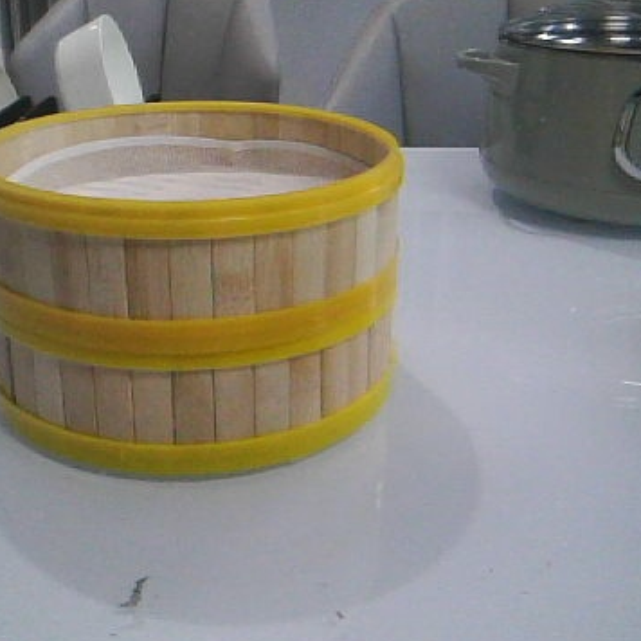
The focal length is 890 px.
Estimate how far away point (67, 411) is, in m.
0.40
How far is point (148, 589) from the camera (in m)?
0.34
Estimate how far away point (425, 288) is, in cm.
60.6
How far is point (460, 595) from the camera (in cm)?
33.7
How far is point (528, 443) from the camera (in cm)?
43.1
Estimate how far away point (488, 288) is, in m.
0.61
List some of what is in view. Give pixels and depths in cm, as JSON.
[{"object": "grey electric cooking pot", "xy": [580, 139], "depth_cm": 66.5}]
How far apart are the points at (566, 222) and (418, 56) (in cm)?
45.3
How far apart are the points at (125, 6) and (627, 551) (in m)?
1.44
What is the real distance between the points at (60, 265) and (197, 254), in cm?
6.0
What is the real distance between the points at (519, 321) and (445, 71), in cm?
61.2
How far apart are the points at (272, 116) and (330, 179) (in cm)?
5.8
